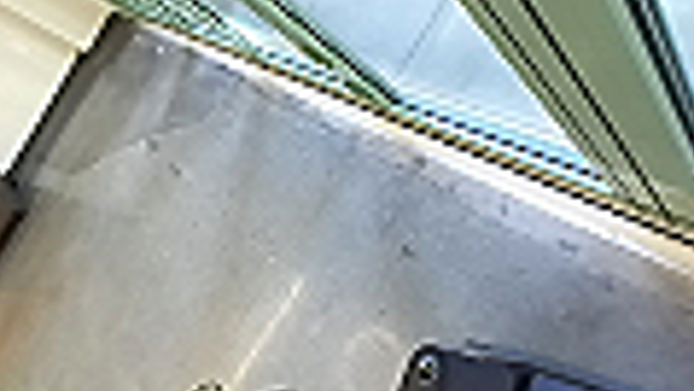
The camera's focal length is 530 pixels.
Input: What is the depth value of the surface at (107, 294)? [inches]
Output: Looks like 100.2 inches.
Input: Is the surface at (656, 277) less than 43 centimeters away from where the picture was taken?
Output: no
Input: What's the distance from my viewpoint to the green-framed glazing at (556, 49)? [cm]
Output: The depth is 60.4 centimeters.
